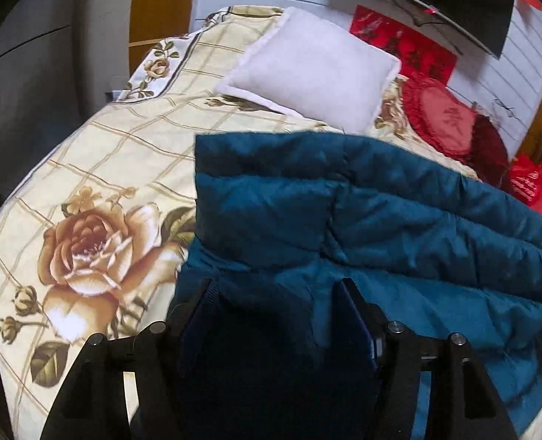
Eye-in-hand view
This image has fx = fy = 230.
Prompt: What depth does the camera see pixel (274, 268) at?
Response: 13.8cm.

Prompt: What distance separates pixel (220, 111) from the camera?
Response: 43.4cm.

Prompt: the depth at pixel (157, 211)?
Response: 23.1cm.

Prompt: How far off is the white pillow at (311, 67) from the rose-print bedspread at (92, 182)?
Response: 50.0cm.

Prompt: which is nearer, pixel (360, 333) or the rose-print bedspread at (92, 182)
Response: Pixel (360, 333).

